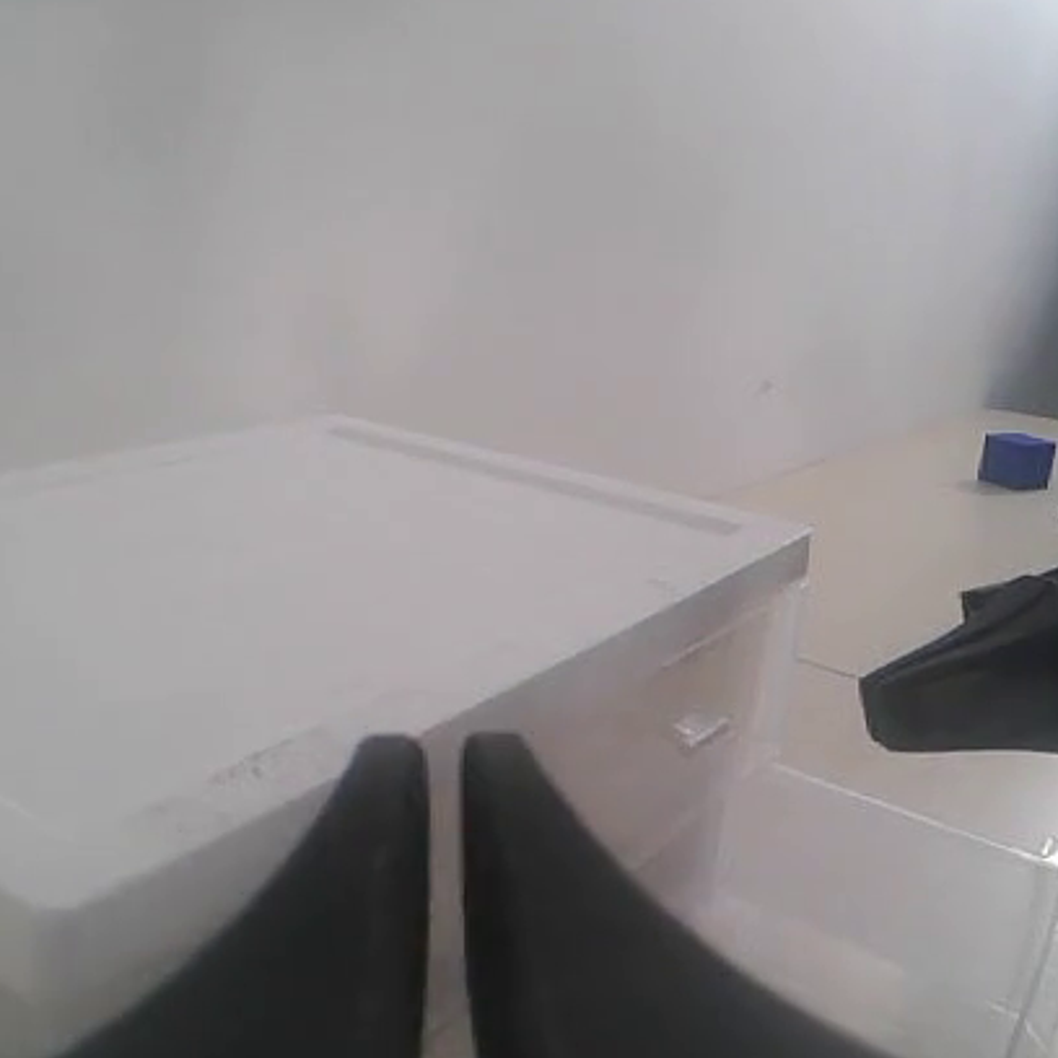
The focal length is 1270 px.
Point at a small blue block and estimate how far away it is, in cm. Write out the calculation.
Position in the image: (1020, 457)
Edges: (981, 457), (1053, 467)
Apparent size = sqrt((1053 - 981)**2 + (467 - 457)**2) = 73 px
True size ~ 7.9 cm
Distance from the camera = focal length * true size / apparent size = 1270 * 7.9 / 73 = 137.4 cm
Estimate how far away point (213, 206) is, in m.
0.688
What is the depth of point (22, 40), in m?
0.578
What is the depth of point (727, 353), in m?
1.208
